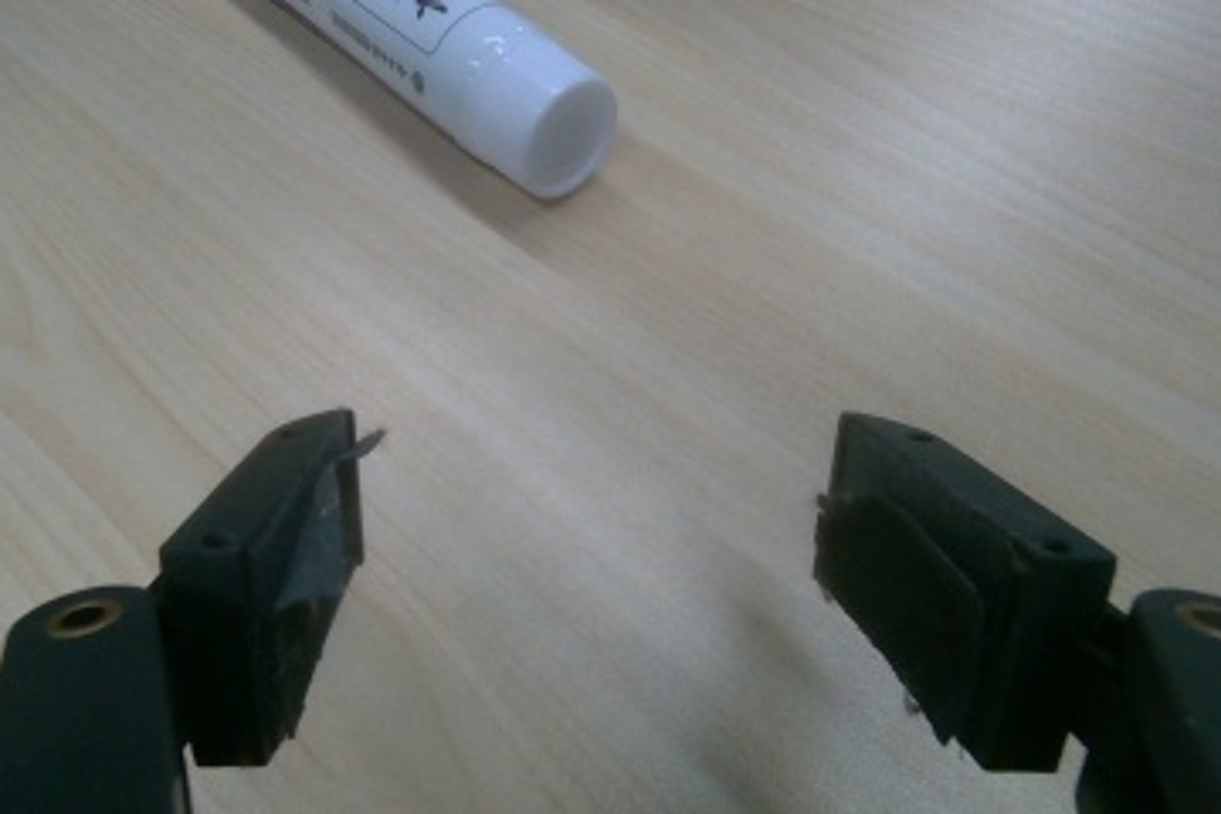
Q: Tell me the width of the cap located at (537,106) in the real world. I need it in inches. Reply in plain English.
A: To fit around the cap located at (537,106), the fingers should spread 1.2 inches.
